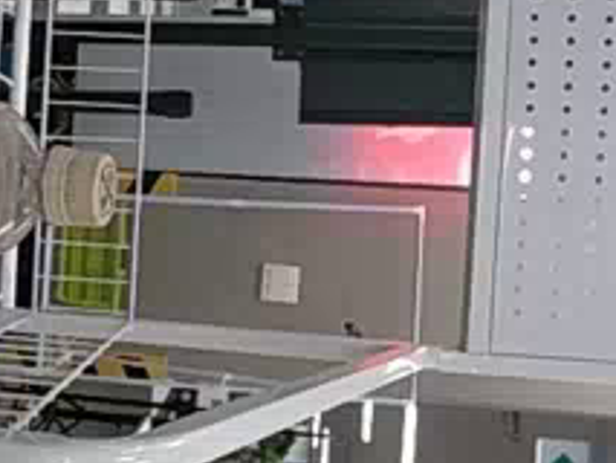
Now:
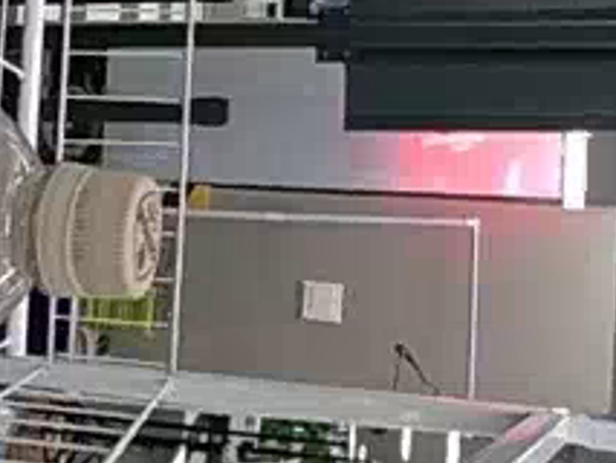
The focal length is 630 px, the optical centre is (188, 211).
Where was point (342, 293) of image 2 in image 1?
[299, 276]
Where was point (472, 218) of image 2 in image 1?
[418, 206]
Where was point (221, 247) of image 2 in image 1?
[189, 231]
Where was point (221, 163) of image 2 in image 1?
[187, 153]
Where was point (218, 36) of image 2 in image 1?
[180, 34]
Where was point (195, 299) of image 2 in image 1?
[161, 276]
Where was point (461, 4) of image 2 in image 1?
[404, 8]
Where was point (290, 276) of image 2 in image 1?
[252, 259]
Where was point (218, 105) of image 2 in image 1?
[183, 99]
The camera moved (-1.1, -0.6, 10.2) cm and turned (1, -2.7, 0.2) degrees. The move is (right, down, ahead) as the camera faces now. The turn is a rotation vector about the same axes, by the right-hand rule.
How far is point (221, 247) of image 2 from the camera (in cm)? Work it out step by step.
Same point in image 1: (189, 231)
Lens distortion: small
Without the rotation = (189, 231) rotated by (-1, 2.7, -0.2) degrees = (219, 242)
Shift in y = 242 - 247 = -5 px, too small to triangulate
Depth ≈ 203.0 cm
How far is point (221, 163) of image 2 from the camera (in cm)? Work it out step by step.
Same point in image 1: (187, 153)
Lens distortion: small
Without the rotation = (187, 153) rotated by (-1, 2.7, -0.2) degrees = (217, 164)
Shift in x = 217 - 221 = -4 px, too small to triangulate
Depth ≈ 204.9 cm
